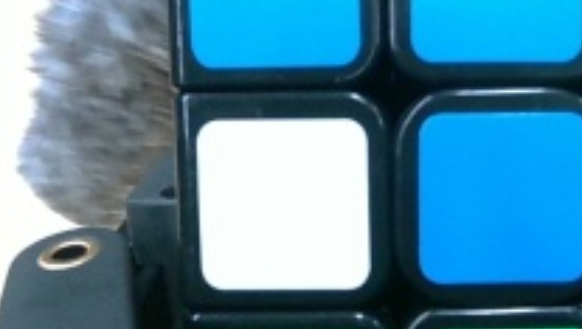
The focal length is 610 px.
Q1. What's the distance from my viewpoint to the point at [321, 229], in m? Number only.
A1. 0.069

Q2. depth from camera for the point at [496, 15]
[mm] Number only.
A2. 62

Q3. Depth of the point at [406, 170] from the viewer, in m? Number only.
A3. 0.066

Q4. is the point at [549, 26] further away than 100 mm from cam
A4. no

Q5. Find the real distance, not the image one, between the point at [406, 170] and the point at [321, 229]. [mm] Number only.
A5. 12

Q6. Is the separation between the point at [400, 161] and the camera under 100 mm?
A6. yes

